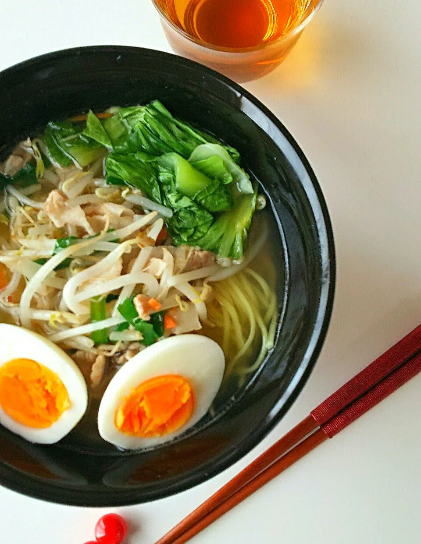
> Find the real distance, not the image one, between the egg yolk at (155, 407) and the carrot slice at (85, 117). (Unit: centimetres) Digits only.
12
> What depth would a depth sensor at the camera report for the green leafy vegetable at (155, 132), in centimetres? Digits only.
30
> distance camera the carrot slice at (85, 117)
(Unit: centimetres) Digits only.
31
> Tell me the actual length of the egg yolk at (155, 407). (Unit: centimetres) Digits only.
3
